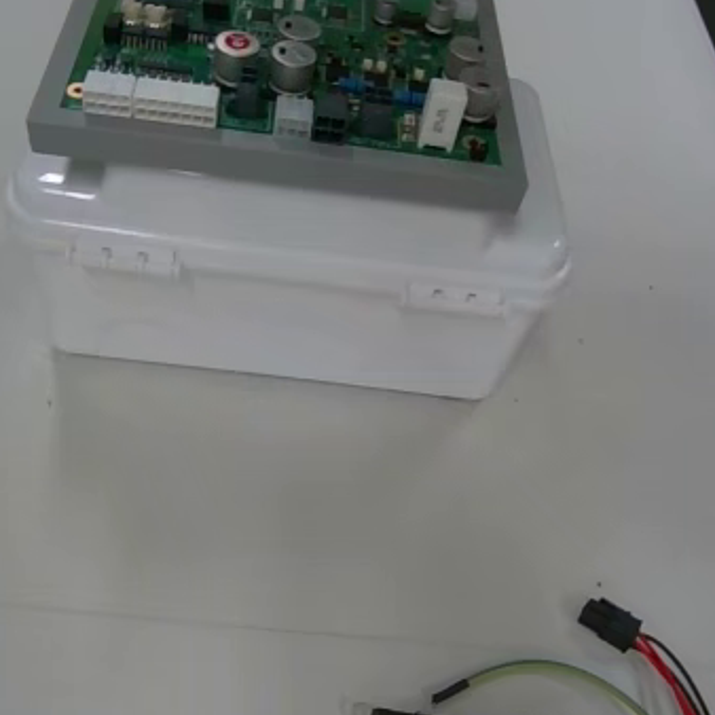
The longest measurement of the small white connector located at column 151, row 96 is around 3 cm.
The depth of the small white connector located at column 151, row 96 is 32 cm.
